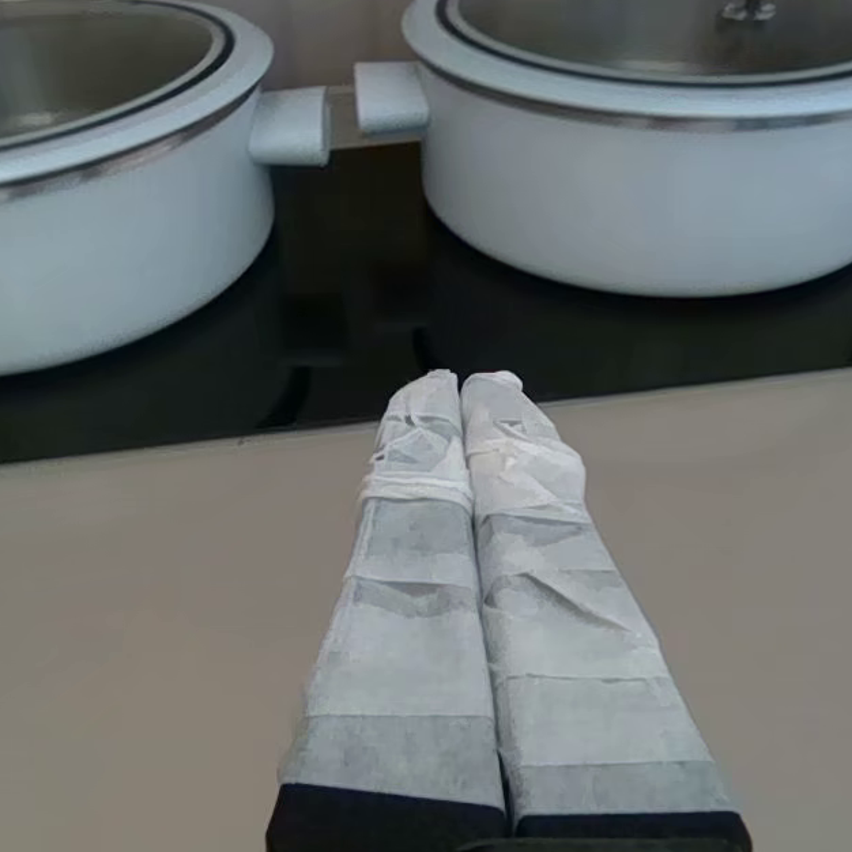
Input: For my lab report, what is the width of the handle at (392,109)?
Output: 43 mm
Input: Which one is closer up, the handle at (392,109) or the lid at (629,18)?
Output: The handle
